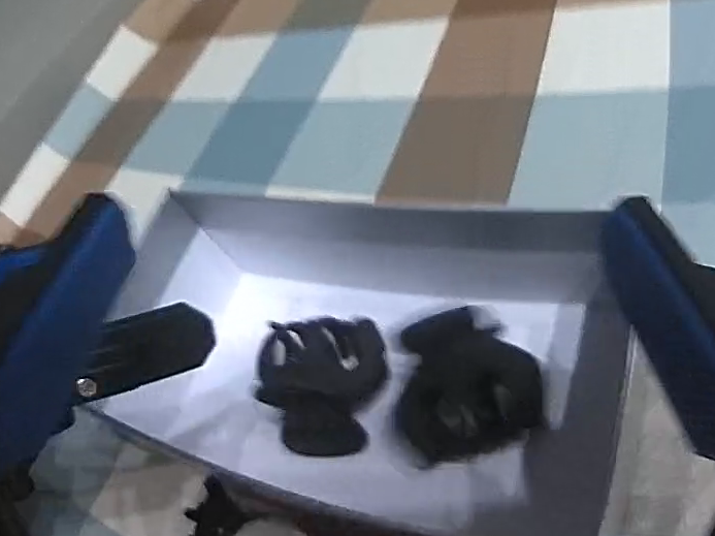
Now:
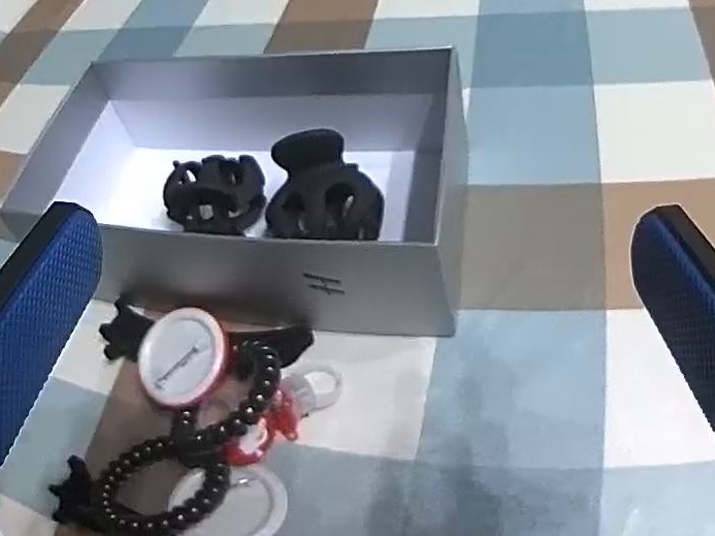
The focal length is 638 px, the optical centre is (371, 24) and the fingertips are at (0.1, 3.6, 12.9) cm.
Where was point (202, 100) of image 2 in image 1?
[315, 240]
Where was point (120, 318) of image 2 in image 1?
[209, 502]
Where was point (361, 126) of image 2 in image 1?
[514, 284]
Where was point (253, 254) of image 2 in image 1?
[364, 492]
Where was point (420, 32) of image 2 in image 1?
[595, 115]
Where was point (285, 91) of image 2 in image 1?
[415, 239]
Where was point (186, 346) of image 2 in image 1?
out of view
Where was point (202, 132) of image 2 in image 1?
[318, 269]
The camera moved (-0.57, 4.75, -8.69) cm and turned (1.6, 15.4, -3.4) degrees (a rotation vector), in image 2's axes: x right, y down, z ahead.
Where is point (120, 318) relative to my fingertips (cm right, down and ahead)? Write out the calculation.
Same point in image 1: (209, 502)
Lens distortion: too large to triangulate
Depth by eye ≈ 23.4 cm
Right of the camera ≈ -10.6 cm
Down from the camera ≈ 12.4 cm
From the fingertips = (right, down, depth) - fingertips = (-10.6, 12.4, 23.4) - (0.1, 3.6, 12.9) = (-10.7, 8.8, 10.5) cm
Between the fingers? no
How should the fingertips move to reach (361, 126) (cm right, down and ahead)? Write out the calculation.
Same point in image 1: (514, 284)
Lens distortion: too large to triangulate
Depth by eye ≈ 29.0 cm
Right of the camera = (x - centre x) * depth / focal length = (361 - 371) * 29.0 / 638 = -0.5 cm
Down from the camera = (y - centre y) * depth / focal length = (126 - 24) * 29.0 / 638 = 4.6 cm
From the fingertips = (right, down, depth) - fingertips = (-0.5, 4.6, 29.0) - (0.1, 3.6, 12.9) = (-0.6, 1.0, 16.1) cm
Between the fingers? no
